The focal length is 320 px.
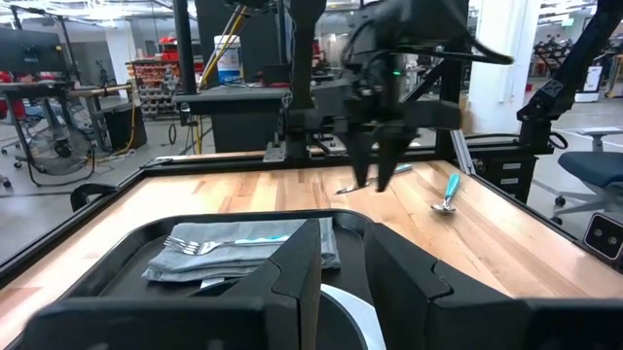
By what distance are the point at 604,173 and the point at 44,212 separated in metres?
3.616

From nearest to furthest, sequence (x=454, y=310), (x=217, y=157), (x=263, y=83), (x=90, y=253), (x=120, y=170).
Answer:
(x=454, y=310)
(x=90, y=253)
(x=217, y=157)
(x=263, y=83)
(x=120, y=170)

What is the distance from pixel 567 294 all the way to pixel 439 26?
0.308 m

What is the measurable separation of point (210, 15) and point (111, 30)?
383.9 centimetres

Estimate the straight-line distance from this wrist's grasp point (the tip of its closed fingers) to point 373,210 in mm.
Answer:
424

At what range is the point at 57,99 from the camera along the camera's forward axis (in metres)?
3.123

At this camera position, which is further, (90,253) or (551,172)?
(551,172)

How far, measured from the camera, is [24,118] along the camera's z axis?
10.420ft

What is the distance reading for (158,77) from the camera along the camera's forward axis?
4223 millimetres

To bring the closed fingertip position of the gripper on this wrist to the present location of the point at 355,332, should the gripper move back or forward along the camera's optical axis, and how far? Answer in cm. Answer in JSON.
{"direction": "forward", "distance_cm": 14.3}

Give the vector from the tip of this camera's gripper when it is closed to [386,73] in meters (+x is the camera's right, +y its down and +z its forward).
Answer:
(0.067, -0.129, 0.223)

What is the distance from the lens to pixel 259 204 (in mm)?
556

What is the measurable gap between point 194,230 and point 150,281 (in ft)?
0.285

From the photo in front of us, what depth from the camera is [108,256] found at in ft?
1.290

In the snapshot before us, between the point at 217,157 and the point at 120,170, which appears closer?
the point at 217,157

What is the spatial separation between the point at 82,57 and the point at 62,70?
3.657ft

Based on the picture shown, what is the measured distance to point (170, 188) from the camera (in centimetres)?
64.3

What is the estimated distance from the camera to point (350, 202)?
0.554 meters

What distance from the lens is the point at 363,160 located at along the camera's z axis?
14.93 inches

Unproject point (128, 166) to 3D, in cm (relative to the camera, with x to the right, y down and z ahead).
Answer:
(-185.3, -10.7, 313.1)

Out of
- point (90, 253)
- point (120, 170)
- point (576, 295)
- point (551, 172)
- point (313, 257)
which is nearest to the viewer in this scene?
point (313, 257)

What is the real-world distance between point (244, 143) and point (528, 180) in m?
1.035

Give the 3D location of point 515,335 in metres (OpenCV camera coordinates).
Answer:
(0.023, 0.019, 0.036)

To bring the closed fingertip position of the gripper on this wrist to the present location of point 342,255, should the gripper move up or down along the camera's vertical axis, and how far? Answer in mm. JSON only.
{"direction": "down", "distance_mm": 84}

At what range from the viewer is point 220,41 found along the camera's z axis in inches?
47.35

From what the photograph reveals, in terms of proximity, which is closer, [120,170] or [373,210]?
[373,210]

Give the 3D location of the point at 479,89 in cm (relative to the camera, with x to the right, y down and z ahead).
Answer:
(184.2, -97.8, 349.5)
